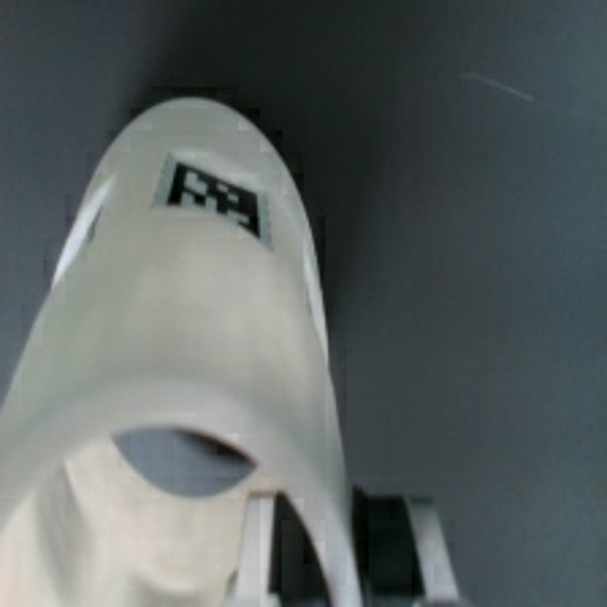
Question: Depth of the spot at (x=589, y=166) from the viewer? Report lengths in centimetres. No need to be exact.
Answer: 16

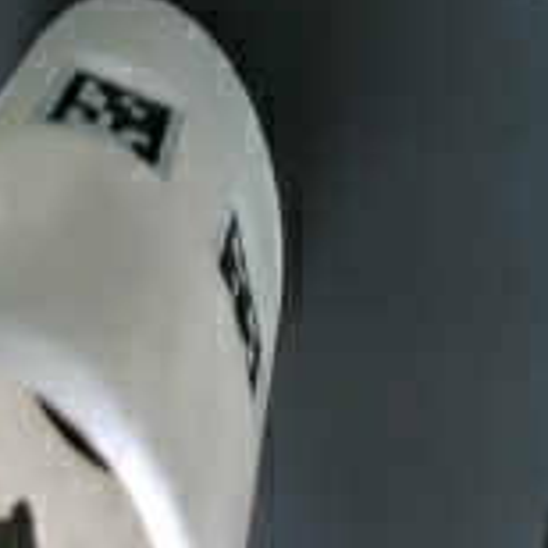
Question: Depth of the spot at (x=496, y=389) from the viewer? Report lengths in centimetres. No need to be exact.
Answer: 18

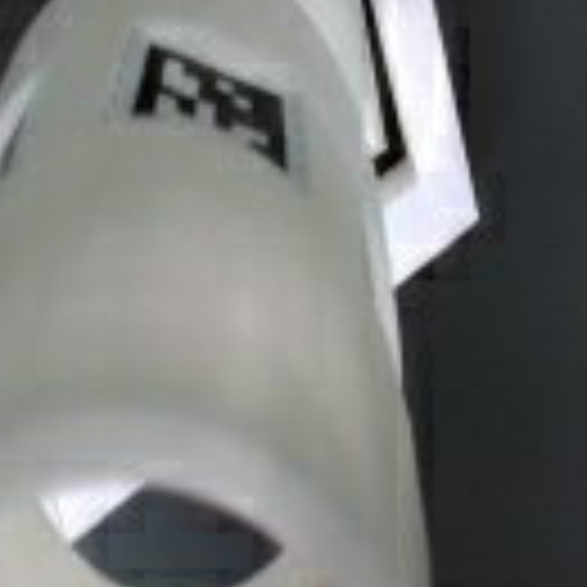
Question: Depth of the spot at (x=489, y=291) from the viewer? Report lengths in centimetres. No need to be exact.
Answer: 33

